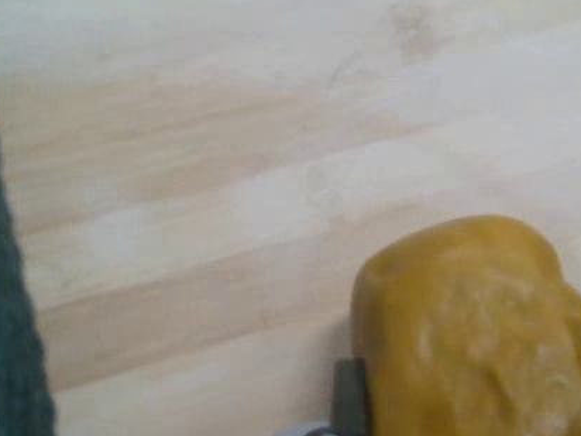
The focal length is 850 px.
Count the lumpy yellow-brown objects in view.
There is one lumpy yellow-brown object.
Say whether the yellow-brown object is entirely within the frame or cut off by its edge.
It is cut off by the edge of the frame.
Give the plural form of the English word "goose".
The plural of "goose" is "geese".
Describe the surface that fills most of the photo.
It is a pale, light-brown surface with a striped wood-grain look.
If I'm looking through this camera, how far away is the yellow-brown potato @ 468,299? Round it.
16cm
